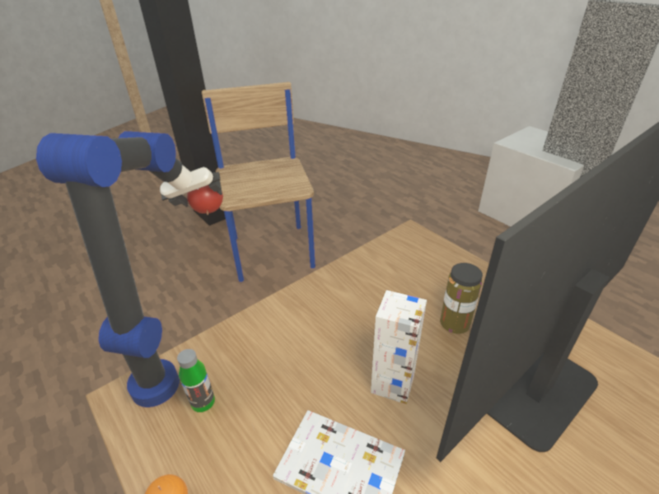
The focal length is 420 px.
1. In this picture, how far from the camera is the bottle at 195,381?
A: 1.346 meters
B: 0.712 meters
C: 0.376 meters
B: 0.712 meters
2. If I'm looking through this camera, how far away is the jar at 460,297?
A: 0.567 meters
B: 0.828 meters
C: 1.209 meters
B: 0.828 meters
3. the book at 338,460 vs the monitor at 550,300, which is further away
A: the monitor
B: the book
B: the book
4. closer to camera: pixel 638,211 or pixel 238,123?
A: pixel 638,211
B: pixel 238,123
A: pixel 638,211
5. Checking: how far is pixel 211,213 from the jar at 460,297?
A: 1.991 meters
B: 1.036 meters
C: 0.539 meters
A: 1.991 meters
